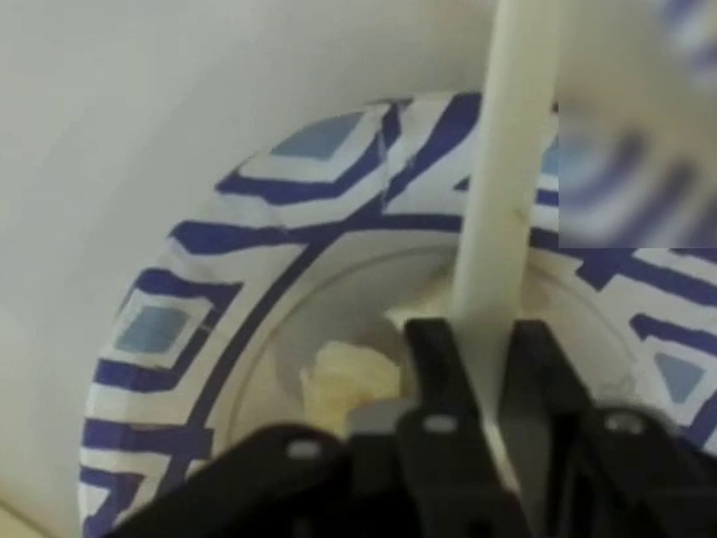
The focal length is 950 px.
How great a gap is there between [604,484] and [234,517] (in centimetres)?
4.6

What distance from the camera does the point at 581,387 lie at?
14.4 centimetres

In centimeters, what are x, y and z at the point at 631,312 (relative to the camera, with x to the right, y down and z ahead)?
(6.0, 1.0, 21.6)

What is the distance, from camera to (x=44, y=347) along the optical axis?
0.221m

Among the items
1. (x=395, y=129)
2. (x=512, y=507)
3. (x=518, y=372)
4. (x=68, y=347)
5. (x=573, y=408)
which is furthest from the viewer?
(x=68, y=347)

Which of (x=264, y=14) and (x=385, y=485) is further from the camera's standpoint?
(x=264, y=14)

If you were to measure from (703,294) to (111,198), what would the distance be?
0.446 ft

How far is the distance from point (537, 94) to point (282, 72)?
3.53 inches

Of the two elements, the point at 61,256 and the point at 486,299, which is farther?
the point at 61,256

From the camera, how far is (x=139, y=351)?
195 mm

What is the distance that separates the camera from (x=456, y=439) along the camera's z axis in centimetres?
12.5

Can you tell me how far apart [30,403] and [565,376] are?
0.430 ft

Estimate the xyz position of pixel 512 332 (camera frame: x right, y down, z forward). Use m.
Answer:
(0.026, 0.011, 0.165)

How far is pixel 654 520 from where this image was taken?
0.102 metres

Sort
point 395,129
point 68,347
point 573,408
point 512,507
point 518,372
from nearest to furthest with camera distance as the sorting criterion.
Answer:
1. point 512,507
2. point 573,408
3. point 518,372
4. point 395,129
5. point 68,347

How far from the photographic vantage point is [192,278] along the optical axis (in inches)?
7.81

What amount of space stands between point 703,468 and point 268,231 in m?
0.103

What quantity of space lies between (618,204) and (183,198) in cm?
10.1

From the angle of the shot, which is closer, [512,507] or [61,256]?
[512,507]

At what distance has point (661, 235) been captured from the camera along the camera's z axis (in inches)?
8.72

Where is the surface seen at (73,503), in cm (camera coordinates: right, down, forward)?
(-6.7, 5.5, 21.7)

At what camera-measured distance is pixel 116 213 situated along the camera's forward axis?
8.84 inches

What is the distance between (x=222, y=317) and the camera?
8.06 inches
